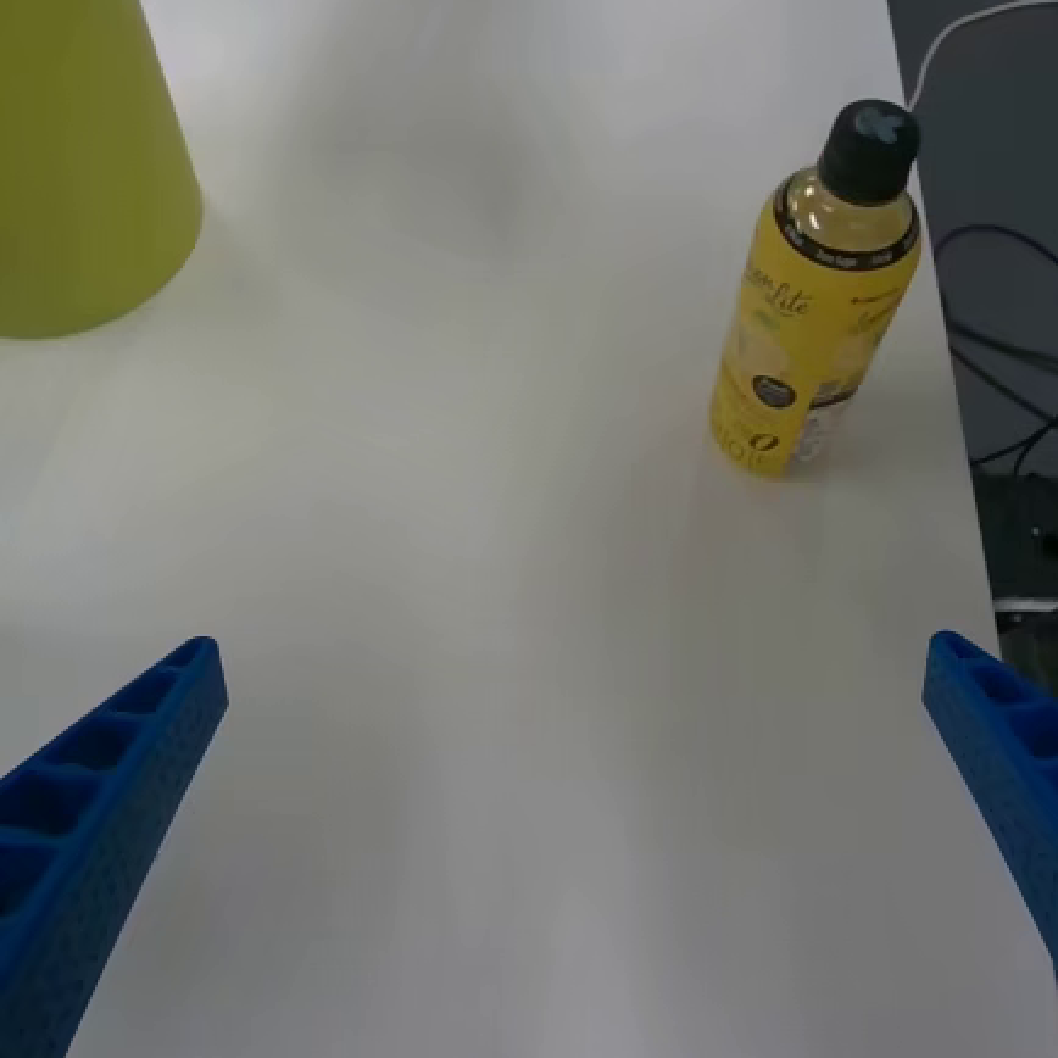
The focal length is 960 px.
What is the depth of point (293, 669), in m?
0.43
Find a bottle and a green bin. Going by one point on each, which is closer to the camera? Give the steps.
Bottle: at (815, 298), depth: about 34.7 cm
Green bin: at (74, 96), depth: about 42.4 cm
Compare the depths: 34.7 < 42.4
Closer to the camera: bottle
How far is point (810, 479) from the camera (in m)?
0.46
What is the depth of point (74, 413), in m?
0.50
